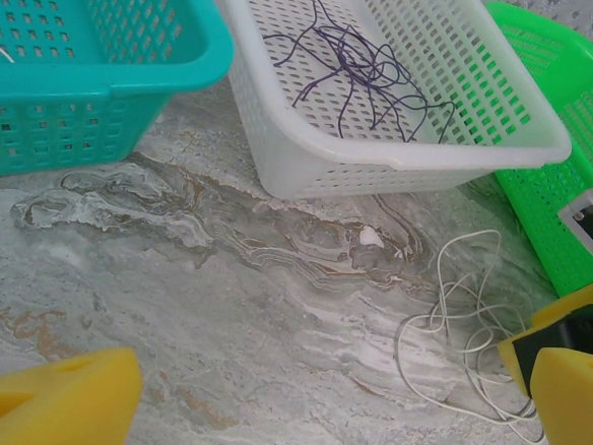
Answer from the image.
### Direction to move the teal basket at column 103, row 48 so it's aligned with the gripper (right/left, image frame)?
Right

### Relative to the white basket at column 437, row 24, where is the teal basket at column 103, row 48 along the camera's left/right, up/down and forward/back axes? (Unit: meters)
Left 0.263 meters; down 0.081 meters; back 0.132 meters

